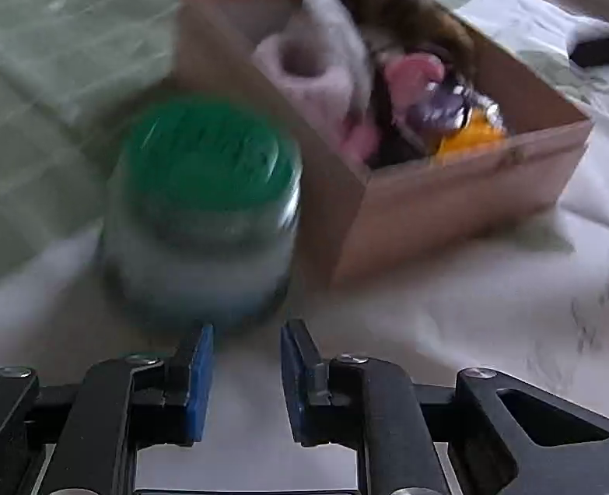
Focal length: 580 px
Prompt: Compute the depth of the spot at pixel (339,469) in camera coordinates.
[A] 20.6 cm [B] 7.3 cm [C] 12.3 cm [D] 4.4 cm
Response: A

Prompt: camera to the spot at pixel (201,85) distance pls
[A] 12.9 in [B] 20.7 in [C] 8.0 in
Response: A

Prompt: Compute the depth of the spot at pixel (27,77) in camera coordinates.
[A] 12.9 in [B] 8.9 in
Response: A

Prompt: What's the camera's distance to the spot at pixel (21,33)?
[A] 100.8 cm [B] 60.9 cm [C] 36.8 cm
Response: C

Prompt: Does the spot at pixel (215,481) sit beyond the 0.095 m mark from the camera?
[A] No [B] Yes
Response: B

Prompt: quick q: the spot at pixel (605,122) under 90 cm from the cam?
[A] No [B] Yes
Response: B

